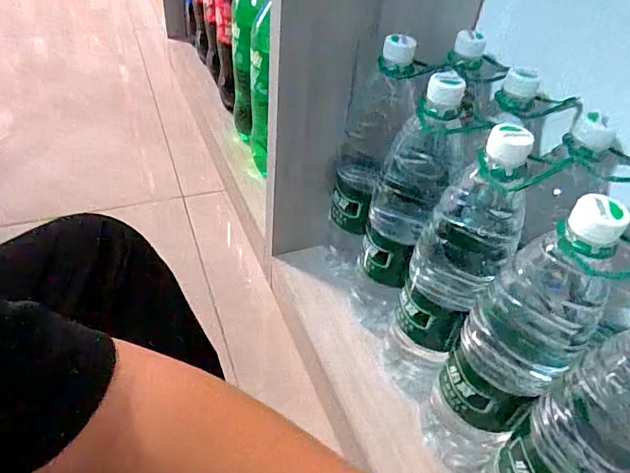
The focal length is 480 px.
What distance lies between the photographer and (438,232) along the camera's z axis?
0.472 metres

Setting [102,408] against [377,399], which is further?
[377,399]

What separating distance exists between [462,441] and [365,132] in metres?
0.368

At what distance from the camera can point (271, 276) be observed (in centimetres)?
70.1

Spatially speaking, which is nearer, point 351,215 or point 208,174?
point 351,215

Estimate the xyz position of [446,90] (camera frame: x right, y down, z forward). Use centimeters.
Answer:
(11.8, -13.0, 42.5)

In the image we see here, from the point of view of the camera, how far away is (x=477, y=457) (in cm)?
49.6

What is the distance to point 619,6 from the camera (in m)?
0.451

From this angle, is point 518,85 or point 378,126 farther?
point 378,126

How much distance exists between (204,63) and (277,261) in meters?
0.704

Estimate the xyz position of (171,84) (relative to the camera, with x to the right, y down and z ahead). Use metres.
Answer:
(-0.399, -0.423, 1.323)

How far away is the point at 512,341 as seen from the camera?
41.9 cm

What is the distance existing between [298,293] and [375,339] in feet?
0.424

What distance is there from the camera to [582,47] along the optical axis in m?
0.464

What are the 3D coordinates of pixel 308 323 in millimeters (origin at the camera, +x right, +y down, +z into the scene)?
(-8, 114, 627)

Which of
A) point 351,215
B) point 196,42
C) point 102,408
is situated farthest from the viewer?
point 196,42

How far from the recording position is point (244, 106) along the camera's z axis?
3.090ft

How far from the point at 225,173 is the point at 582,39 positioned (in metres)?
0.630

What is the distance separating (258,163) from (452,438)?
0.561 meters

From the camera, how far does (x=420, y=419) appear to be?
53.7 centimetres

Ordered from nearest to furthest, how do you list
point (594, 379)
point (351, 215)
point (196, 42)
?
point (594, 379) → point (351, 215) → point (196, 42)

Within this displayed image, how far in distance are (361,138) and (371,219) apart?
4.00 inches

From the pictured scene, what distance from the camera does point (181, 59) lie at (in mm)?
1280
